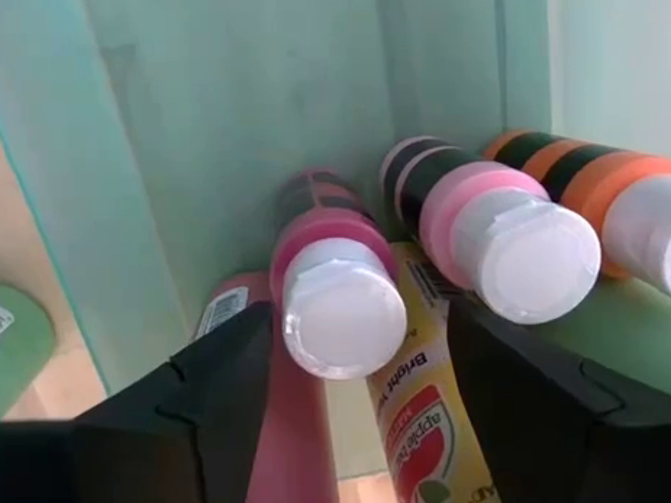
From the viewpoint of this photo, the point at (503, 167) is 122 mm away.
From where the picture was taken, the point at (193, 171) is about 184 mm away.
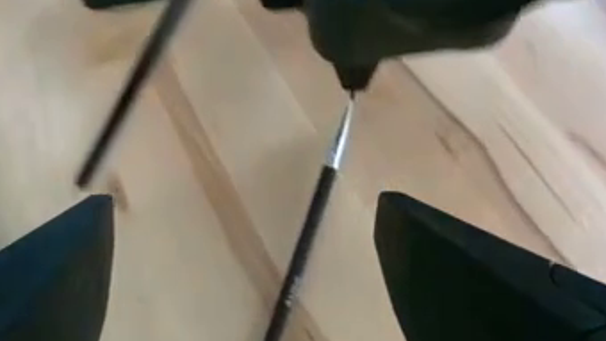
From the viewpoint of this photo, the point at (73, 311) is 78 mm away.
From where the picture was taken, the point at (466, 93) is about 271 mm away.
